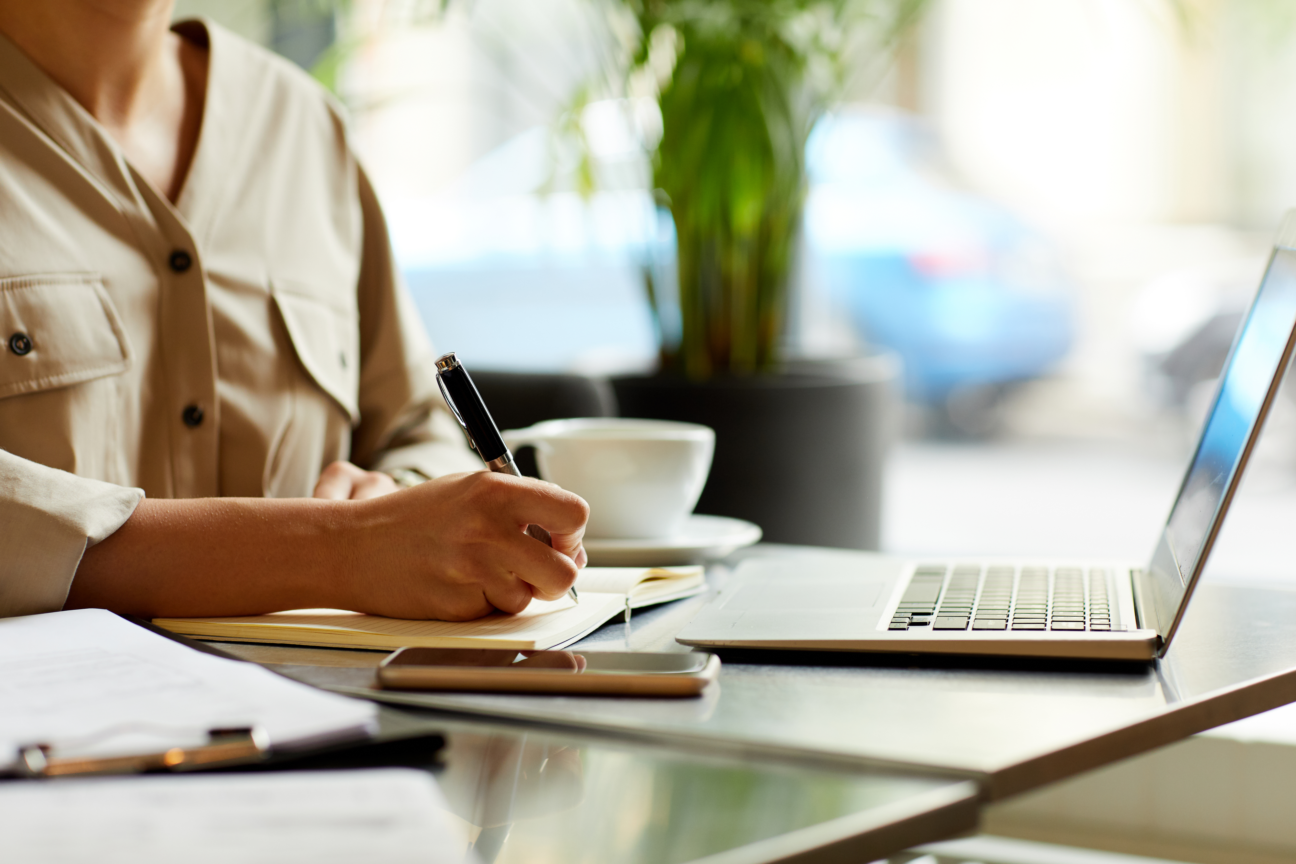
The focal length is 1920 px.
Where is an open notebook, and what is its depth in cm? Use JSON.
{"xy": [464, 632], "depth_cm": 88.8}
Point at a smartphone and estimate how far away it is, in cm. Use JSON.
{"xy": [547, 671], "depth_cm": 79.9}
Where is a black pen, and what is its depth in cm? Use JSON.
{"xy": [481, 429], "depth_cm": 94.6}
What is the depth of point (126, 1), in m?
1.093
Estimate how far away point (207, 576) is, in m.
0.926
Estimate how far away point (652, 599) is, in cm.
97.7
